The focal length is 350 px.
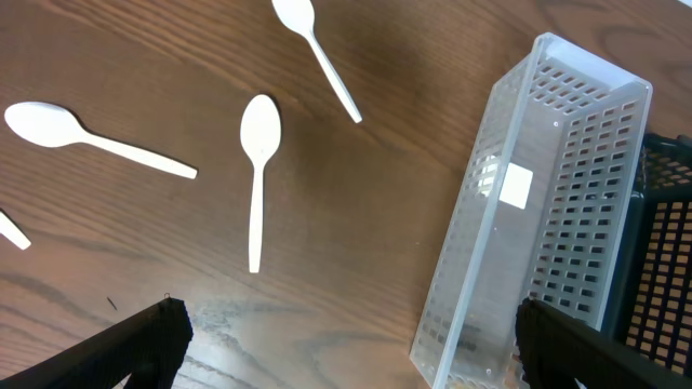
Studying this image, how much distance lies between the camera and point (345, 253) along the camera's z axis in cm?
35.1

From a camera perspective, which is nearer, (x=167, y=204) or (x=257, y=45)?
(x=167, y=204)

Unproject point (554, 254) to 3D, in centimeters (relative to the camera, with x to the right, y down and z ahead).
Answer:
(21.2, 6.1, 36.1)

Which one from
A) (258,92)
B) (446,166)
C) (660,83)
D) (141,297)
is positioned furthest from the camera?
(660,83)

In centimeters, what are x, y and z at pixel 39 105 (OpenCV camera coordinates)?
(-27.5, -8.0, 30.9)

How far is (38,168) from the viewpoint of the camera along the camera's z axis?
30.6 centimetres

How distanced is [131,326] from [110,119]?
318 millimetres

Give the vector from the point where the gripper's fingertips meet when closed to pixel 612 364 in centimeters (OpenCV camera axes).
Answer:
(4.8, -0.3, -3.3)

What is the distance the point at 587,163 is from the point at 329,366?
0.334 meters

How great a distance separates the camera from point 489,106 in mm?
389

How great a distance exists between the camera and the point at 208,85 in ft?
1.121

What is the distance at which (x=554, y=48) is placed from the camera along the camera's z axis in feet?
1.060

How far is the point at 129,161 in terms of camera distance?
0.321 metres

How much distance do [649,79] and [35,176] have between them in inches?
27.23

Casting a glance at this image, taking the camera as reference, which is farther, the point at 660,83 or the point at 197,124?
the point at 660,83

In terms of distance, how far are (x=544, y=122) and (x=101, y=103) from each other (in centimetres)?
46.5

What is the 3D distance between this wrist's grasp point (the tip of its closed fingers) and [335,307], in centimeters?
26.0

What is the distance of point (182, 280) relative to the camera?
0.320 meters

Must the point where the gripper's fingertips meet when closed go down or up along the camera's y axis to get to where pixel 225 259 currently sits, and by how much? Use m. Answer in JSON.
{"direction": "down", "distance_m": 0.027}

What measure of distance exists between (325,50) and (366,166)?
0.130 meters

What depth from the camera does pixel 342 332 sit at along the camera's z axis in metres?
0.343

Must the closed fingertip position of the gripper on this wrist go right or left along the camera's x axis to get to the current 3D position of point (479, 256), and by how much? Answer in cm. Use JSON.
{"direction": "right", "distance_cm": 10.7}

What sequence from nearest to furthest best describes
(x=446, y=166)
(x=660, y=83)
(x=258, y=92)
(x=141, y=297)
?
(x=141, y=297) → (x=258, y=92) → (x=446, y=166) → (x=660, y=83)

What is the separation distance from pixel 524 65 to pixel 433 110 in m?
0.098

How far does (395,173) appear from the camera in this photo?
369mm

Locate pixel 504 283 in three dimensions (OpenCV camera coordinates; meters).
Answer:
(0.168, 0.096, 0.379)

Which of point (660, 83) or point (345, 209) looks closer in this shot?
point (345, 209)
